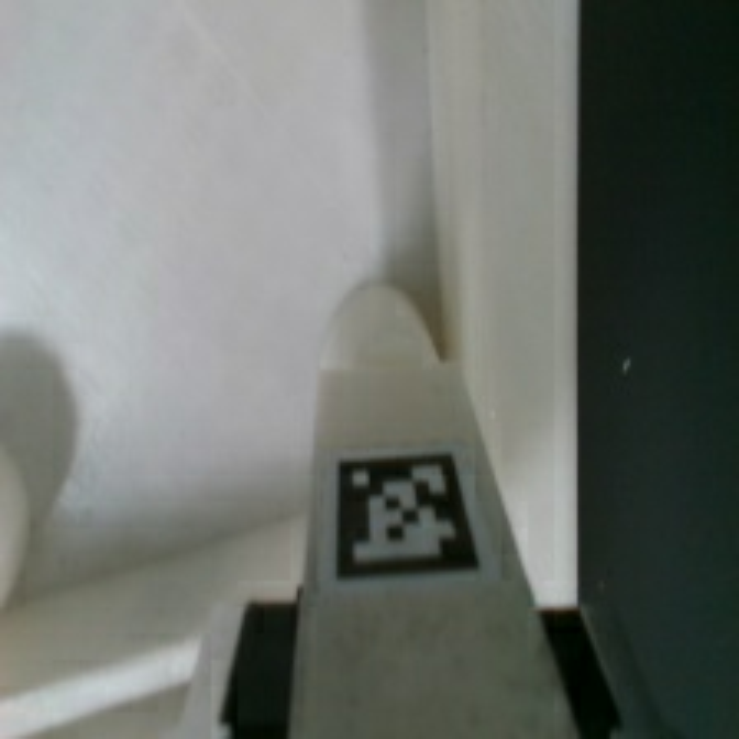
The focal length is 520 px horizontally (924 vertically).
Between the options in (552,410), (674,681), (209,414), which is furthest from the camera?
(674,681)

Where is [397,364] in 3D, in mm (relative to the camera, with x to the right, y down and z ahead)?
(6, 0, 131)

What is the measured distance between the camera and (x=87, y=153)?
0.419ft

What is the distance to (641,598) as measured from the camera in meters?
0.175

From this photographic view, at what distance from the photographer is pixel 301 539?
0.149 m

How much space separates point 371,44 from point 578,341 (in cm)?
7.7

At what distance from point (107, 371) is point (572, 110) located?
0.396 ft

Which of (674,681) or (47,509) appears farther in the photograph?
(674,681)

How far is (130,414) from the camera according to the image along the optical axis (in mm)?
142

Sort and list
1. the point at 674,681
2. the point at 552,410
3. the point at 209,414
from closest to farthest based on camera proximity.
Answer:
the point at 552,410, the point at 209,414, the point at 674,681

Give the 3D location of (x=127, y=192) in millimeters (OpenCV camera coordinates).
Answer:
(-62, -24, 131)

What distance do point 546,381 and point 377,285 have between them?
4.5 cm

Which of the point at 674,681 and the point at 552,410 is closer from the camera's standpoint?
the point at 552,410

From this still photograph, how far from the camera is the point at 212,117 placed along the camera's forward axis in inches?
5.06

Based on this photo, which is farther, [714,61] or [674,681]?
[674,681]

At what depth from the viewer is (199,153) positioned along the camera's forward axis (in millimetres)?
130

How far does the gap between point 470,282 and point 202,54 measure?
0.232 ft

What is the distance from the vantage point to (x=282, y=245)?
0.448 feet

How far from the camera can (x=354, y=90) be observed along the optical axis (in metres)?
0.130

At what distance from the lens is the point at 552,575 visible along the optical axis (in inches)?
5.28

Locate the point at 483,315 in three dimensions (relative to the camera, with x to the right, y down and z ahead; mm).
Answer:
(25, -6, 118)

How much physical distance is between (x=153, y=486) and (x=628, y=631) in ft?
0.505

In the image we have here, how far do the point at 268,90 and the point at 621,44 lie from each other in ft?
0.302
